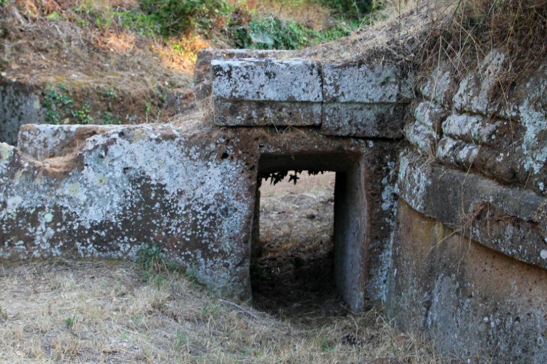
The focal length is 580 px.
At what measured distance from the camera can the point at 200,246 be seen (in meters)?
3.81

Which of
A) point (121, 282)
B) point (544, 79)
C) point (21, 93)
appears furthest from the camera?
point (21, 93)

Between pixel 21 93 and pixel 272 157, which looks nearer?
pixel 272 157

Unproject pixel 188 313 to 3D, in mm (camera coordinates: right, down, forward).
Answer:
(-488, 757, 3280)

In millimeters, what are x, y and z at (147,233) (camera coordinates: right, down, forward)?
(-833, 340, 3752)

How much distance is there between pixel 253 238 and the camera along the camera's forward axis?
5.61m

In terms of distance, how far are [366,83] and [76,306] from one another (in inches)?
86.4

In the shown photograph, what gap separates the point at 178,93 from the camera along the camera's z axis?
5.22 m

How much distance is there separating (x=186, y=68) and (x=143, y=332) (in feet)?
27.3

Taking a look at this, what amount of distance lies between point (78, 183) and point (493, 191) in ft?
8.05

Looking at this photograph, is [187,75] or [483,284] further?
[187,75]

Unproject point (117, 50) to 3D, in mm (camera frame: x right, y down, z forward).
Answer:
(-2742, -2327, 10050)

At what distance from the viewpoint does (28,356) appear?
2.56 meters

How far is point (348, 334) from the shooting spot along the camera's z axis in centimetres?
347

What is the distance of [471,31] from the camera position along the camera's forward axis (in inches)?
116

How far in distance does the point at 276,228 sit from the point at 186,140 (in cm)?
270

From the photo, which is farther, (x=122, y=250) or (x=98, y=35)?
(x=98, y=35)

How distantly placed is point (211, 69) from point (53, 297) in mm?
1661

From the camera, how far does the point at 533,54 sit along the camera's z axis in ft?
8.17

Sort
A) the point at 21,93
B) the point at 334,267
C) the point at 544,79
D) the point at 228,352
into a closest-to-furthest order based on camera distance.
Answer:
the point at 544,79 → the point at 228,352 → the point at 334,267 → the point at 21,93

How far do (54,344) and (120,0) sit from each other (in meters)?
9.67

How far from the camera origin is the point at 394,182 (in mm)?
3790

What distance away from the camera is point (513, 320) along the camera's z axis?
2.44 metres
